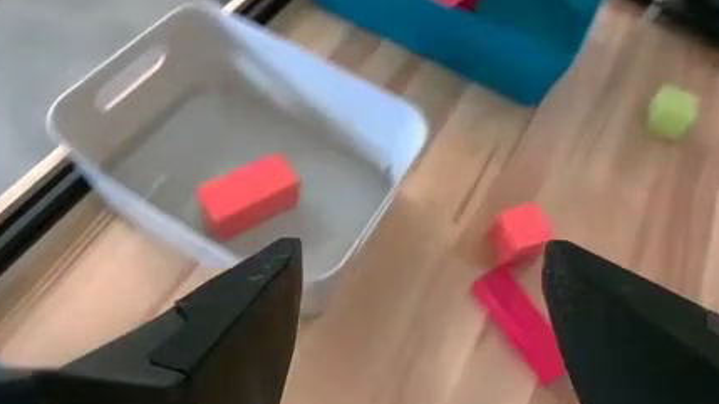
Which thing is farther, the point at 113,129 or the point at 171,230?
the point at 113,129

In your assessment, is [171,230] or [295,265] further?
[171,230]

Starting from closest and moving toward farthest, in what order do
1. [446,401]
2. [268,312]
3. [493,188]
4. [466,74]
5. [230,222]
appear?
1. [268,312]
2. [446,401]
3. [230,222]
4. [493,188]
5. [466,74]

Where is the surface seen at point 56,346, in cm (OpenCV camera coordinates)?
(-17.4, 8.3, 32.3)

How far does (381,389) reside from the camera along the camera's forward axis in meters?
0.325

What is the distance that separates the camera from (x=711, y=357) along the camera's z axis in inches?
2.42

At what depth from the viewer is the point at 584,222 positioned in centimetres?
40.0

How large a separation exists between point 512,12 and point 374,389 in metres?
0.381

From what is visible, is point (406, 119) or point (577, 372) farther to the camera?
point (406, 119)

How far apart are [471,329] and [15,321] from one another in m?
0.274

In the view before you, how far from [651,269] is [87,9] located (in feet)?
5.826

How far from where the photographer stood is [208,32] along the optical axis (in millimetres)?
379

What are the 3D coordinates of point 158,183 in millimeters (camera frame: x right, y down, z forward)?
(-138, -13, 381)

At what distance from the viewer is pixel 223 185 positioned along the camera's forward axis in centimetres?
35.2

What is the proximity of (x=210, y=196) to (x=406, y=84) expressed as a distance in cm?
19.7

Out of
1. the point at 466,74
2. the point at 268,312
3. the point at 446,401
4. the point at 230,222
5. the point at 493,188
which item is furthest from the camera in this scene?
the point at 466,74

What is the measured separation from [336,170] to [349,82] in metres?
0.074

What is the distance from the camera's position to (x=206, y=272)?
0.354 m

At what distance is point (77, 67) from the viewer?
1541 millimetres

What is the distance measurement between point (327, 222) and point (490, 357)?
5.44 inches

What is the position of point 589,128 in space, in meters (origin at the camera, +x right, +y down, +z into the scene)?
(0.195, -0.063, 0.450)

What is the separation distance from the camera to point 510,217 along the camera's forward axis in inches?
14.31

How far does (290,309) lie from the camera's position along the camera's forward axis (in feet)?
0.319
